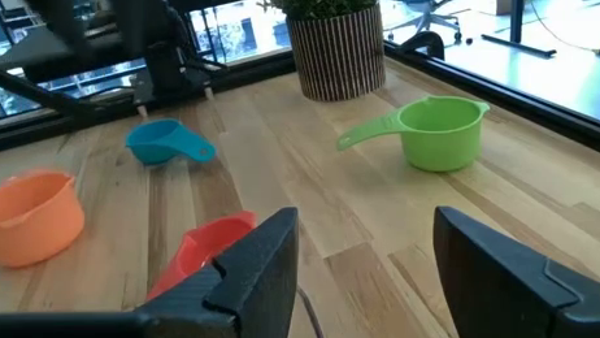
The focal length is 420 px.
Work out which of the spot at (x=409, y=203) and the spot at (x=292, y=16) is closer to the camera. The spot at (x=409, y=203).
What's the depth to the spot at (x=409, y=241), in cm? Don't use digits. Thirty-two centimetres.
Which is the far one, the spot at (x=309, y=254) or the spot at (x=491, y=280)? The spot at (x=309, y=254).
